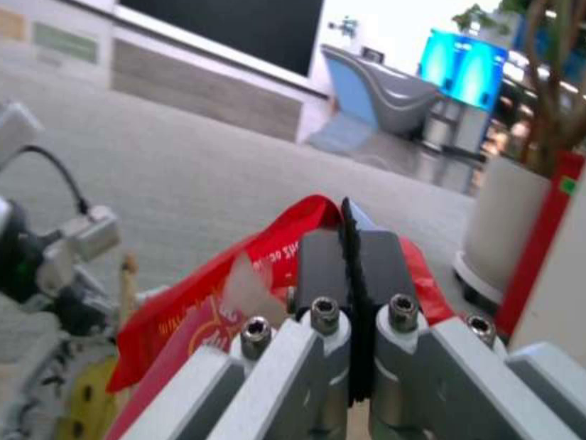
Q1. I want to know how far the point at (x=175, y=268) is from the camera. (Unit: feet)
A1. 3.5 feet

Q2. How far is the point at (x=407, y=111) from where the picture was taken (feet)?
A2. 16.3 feet

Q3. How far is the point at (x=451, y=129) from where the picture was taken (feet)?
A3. 16.9 feet

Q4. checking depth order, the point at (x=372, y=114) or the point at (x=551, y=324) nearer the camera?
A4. The point at (x=551, y=324)

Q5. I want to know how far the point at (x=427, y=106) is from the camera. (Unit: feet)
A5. 16.4 feet

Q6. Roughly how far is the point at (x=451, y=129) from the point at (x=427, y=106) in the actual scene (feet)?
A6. 1.7 feet

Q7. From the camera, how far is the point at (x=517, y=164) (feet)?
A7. 5.0 feet

